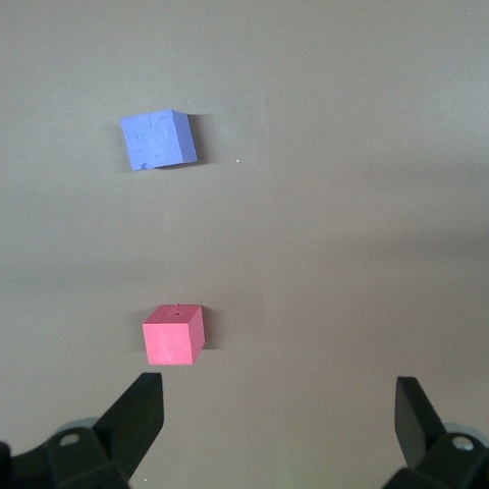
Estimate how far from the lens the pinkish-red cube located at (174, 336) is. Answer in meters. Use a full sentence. The z-distance from the camera to the pinkish-red cube located at (174, 336) is 0.508 m.
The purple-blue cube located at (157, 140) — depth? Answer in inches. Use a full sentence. The depth of the purple-blue cube located at (157, 140) is 17.5 in.
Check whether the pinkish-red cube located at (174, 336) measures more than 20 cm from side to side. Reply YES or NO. NO
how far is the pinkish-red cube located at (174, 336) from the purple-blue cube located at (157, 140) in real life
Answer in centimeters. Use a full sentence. From the purple-blue cube located at (157, 140) to the pinkish-red cube located at (174, 336) it is 24.5 cm.
